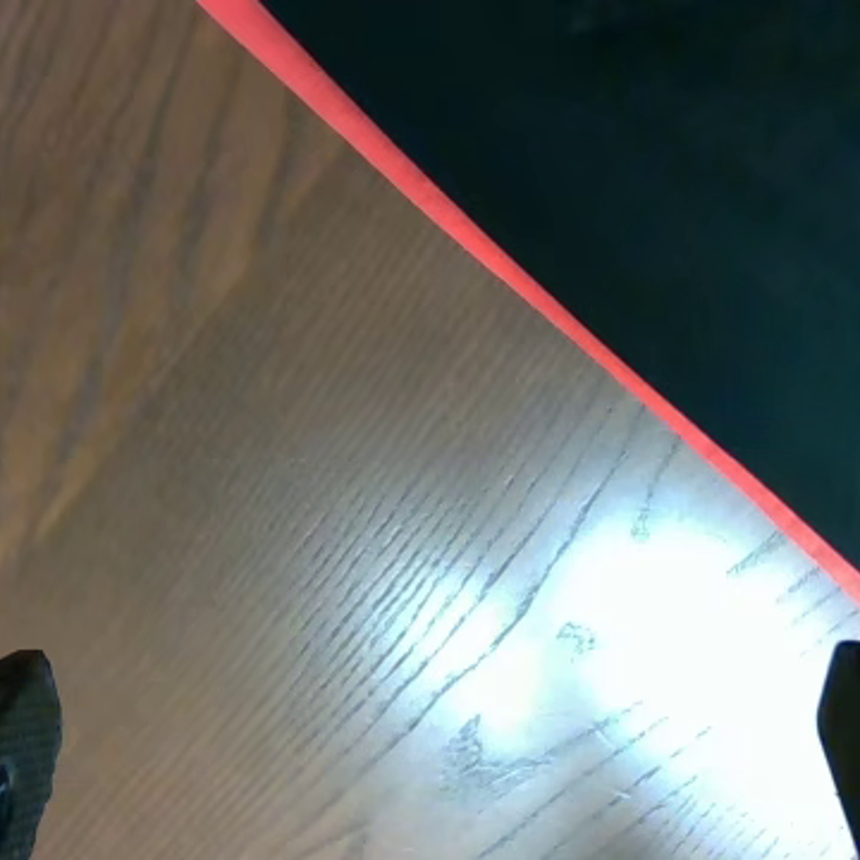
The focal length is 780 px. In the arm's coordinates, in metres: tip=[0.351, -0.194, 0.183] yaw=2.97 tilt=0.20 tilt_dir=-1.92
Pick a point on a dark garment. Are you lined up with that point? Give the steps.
Dark garment: pixel (851, 201)
Going straight down, the gripper lands at: (416, 401)
Gap right in the image ≈ 0.147 m
Gap up in the image ≈ 0.071 m
Image right, in the arm's axes = (cos(yaw), sin(yaw)) = (cos(2.97), sin(2.97)) = (-0.985, 0.171)
Image up, in the arm's axes = (-sin(yaw), cos(yaw)) = (-0.171, -0.985)
Move = gap right × image right + gap up × image up = 0.147 × (-0.985, 0.171) + 0.071 × (-0.171, -0.985) = (-0.157, -0.045) m
Target = tip + move = (0.351, -0.194) + (-0.157, -0.045) = (0.194, -0.239) m
Length of the move = √((-0.157)² + (-0.045)²) = 0.163 m
Lined up (within 0.02 m)? 0.163 ≥ 0.02, so no
